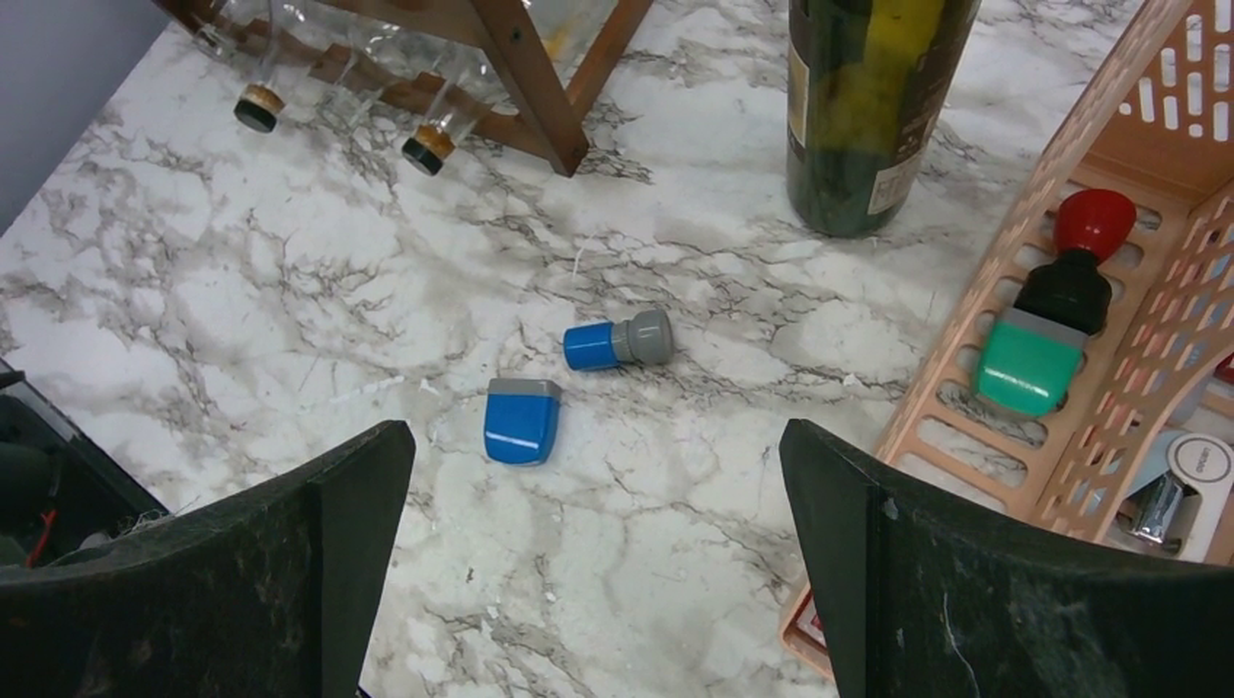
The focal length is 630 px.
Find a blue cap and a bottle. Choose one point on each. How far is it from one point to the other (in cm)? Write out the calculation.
Blue cap: at (524, 400), depth: about 39.0 cm
Bottle: at (876, 50), depth: about 24.7 cm
Gap in the image plane: about 21.9 cm
Depth gap = 39.0 - 24.7 = 14.3 cm
Distance = sqrt(gap in the image plane^2 + depth gap^2) = sqrt(21.9^2 + 14.3^2) = 26.2 cm
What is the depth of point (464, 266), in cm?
45.6
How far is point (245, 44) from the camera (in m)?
0.56
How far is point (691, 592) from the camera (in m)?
0.36
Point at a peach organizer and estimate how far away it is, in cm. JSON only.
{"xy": [1141, 144], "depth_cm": 33.3}
